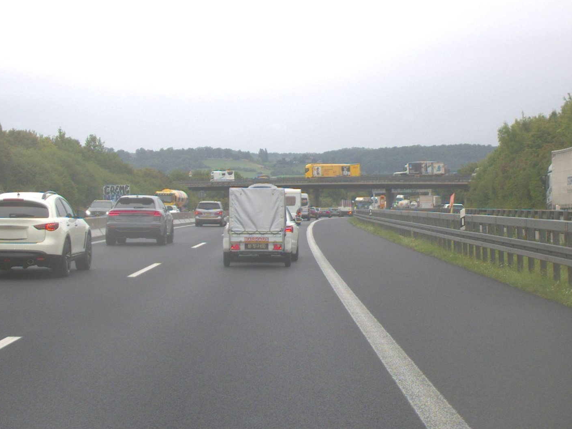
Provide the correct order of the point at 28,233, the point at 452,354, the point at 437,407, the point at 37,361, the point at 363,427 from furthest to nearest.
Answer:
the point at 28,233, the point at 452,354, the point at 37,361, the point at 437,407, the point at 363,427

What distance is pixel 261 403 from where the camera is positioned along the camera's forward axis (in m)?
10.5

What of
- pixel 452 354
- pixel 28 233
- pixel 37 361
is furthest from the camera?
pixel 28 233

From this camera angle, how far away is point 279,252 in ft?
103

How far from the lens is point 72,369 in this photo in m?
12.4

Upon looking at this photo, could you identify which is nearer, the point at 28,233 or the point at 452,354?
the point at 452,354

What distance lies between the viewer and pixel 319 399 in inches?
415

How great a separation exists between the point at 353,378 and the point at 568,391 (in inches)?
72.8

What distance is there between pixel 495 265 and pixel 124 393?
70.9 ft

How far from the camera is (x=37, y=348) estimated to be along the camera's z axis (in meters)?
14.3

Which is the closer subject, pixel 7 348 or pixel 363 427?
pixel 363 427

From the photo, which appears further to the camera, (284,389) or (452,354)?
(452,354)

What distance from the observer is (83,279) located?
1016 inches

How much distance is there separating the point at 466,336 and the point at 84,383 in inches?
214

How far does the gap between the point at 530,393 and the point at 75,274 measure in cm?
1566

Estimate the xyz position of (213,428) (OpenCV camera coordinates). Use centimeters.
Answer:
(-48, 142, 927)

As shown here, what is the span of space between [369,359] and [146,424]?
167 inches

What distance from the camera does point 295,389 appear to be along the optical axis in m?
11.2

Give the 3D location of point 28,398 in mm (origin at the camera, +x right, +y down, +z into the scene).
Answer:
(-1967, 1395, 10592)

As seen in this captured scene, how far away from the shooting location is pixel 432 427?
928 cm

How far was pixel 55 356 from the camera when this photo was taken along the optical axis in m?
13.4

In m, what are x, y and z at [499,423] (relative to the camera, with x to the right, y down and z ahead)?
(1.47, 1.43, 9.57)

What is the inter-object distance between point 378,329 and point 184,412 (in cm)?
670
